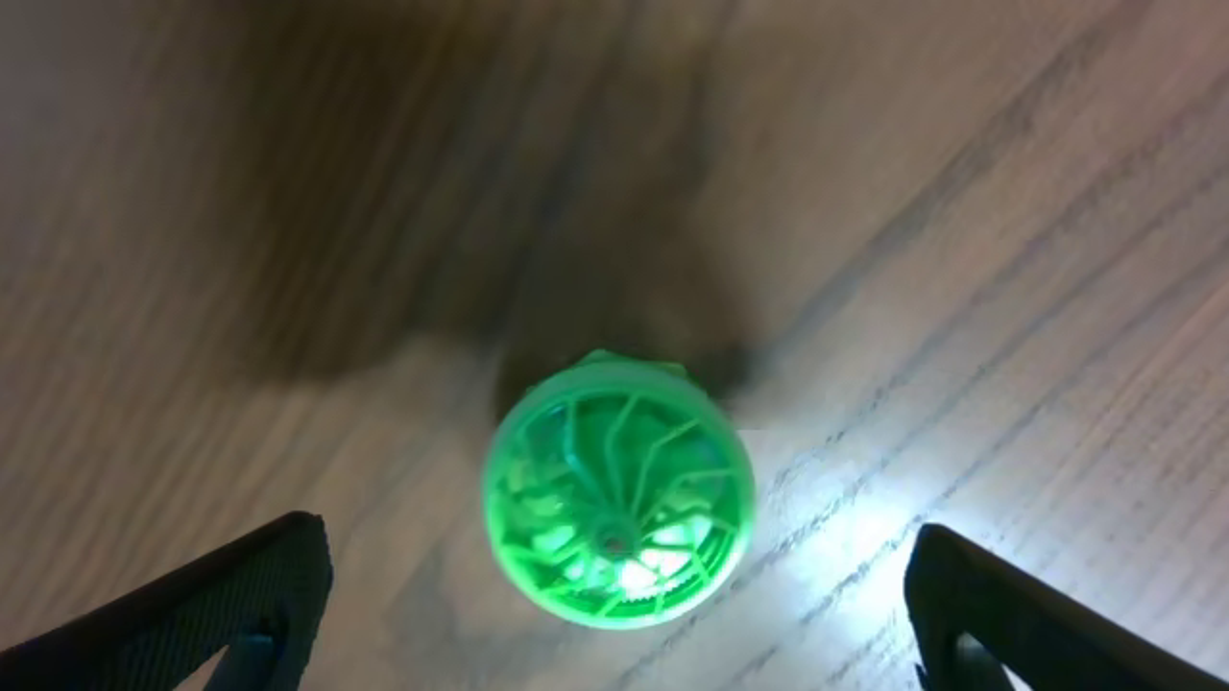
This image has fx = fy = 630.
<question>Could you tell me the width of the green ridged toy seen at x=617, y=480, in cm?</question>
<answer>Somewhere near 5.1 centimeters.</answer>
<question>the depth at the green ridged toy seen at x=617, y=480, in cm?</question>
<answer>I'd say 11.3 centimeters.</answer>
